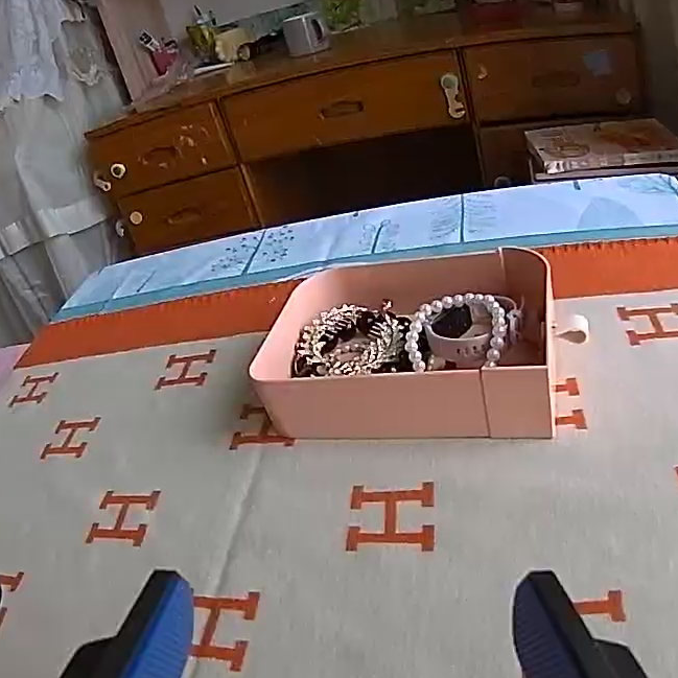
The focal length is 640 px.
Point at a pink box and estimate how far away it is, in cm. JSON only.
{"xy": [509, 399], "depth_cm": 32.8}
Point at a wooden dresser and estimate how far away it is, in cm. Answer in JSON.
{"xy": [422, 107], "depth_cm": 111.6}
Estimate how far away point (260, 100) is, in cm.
116.3
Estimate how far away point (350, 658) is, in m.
0.271
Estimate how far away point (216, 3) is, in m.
1.465
